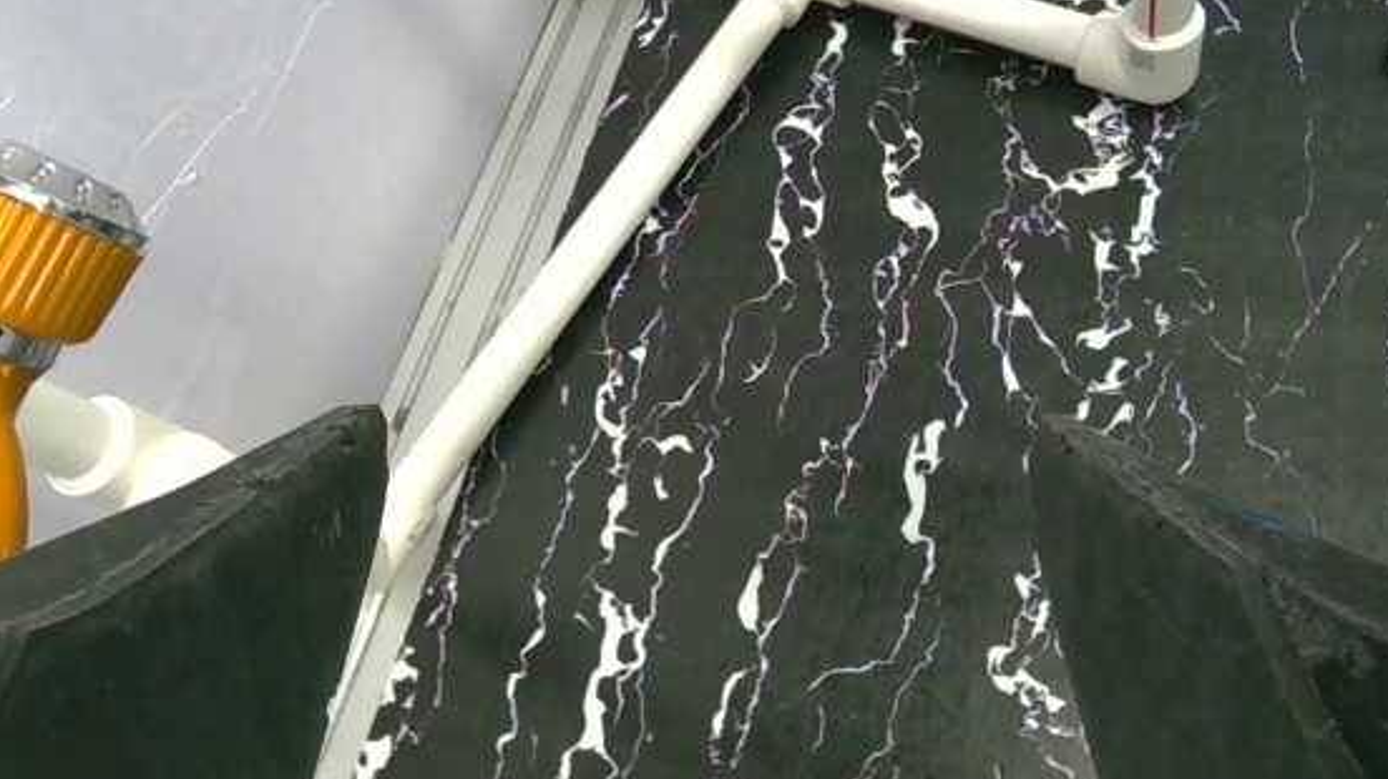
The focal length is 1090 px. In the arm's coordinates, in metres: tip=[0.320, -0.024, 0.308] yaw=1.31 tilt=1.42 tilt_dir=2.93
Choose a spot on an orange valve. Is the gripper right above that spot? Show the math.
Orange valve: at (16, 252)
Where the gripper would land: (924, 753)
Gap right in the image ≈ -0.125 m
Gap up in the image ≈ 0.044 m
Image right, in the arm's axes = (cos(yaw), sin(yaw)) = (cos(1.31), sin(1.31)) = (0.258, 0.966)
Image up, in the arm's axes = (-sin(yaw), cos(yaw)) = (-0.966, 0.258)
Move = gap right * image right + gap up * image up = -0.125 * (0.258, 0.966) + 0.044 * (-0.966, 0.258) = (-0.075, -0.109) m
New position = tip + move = (0.320, -0.024) + (-0.075, -0.109) = (0.245, -0.133) m
Distance to move = sqrt((-0.075)^2 + (-0.109)^2) = 0.132 m
Lined up (within 0.02 m)? 0.132 >= 0.02, so no
